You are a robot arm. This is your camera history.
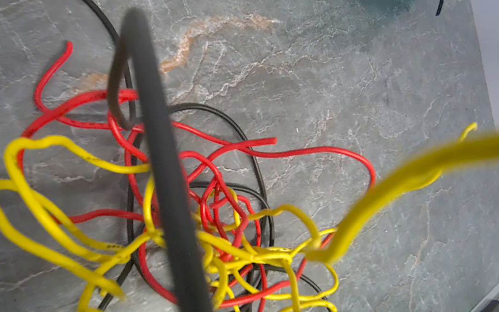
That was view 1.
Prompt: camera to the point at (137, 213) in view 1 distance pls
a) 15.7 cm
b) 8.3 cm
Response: a

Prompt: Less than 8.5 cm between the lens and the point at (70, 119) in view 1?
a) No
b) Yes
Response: a

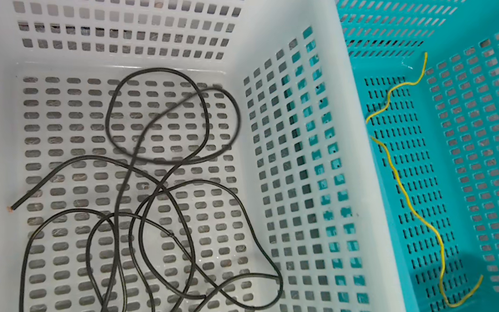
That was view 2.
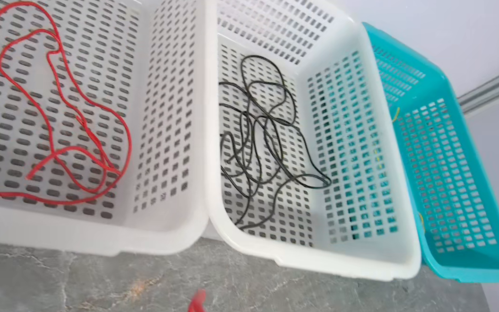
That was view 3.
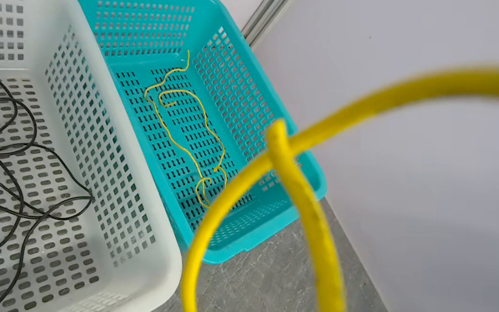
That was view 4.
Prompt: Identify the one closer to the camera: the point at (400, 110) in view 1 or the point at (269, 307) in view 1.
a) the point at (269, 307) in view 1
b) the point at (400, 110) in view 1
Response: a

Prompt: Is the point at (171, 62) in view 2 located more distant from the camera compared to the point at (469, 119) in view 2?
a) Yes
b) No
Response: b

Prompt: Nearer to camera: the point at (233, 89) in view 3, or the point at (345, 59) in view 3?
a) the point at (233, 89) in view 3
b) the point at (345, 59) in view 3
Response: a

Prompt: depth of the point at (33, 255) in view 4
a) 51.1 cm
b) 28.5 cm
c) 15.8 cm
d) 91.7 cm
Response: b

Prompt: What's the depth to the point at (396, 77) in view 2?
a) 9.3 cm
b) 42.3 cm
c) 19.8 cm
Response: b

